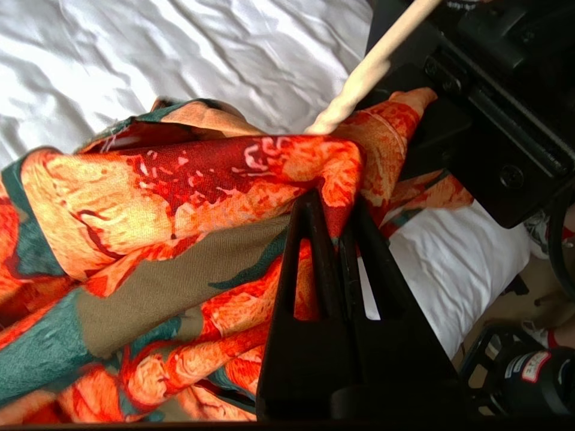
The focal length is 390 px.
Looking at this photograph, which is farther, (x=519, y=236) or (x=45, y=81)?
(x=519, y=236)

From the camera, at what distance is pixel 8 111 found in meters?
0.395

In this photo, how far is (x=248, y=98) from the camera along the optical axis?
0.498 metres

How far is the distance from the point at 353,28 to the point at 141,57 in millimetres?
326

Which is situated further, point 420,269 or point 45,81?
point 420,269

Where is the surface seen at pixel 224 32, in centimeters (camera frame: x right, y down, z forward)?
(-8.4, -24.1, 51.5)

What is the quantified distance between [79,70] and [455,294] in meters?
0.544

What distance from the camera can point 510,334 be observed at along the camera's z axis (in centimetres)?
48.7

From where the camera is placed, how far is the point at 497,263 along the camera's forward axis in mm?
582

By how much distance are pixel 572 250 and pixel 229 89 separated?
1.552 meters

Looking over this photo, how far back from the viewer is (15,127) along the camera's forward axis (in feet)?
1.291

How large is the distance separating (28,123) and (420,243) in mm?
486

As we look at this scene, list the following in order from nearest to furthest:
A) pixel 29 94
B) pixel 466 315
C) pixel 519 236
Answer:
1. pixel 29 94
2. pixel 466 315
3. pixel 519 236

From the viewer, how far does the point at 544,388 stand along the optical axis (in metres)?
0.383

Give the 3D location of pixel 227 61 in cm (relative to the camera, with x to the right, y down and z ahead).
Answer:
(-7.8, -19.8, 50.3)

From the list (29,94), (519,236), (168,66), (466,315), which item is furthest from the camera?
(519,236)

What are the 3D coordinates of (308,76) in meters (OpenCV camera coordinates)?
(0.028, -0.193, 0.543)

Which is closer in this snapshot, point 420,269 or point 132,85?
point 132,85

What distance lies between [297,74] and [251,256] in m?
0.452

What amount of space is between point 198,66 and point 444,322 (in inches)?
18.06

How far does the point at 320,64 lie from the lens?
55.6 centimetres

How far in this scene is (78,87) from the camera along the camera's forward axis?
1.397ft

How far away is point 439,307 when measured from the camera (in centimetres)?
51.7
